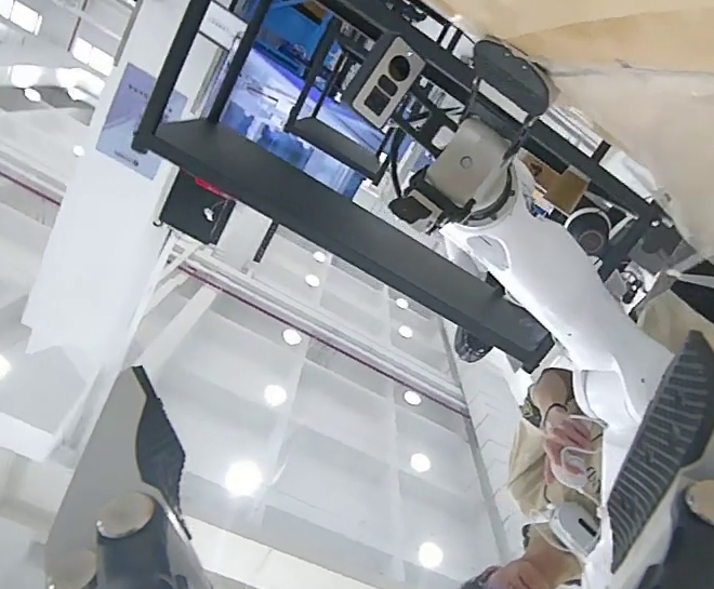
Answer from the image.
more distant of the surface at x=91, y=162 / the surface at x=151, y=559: the surface at x=91, y=162
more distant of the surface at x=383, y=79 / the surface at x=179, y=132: the surface at x=179, y=132
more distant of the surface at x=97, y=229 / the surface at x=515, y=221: the surface at x=97, y=229
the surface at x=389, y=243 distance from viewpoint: 95 centimetres
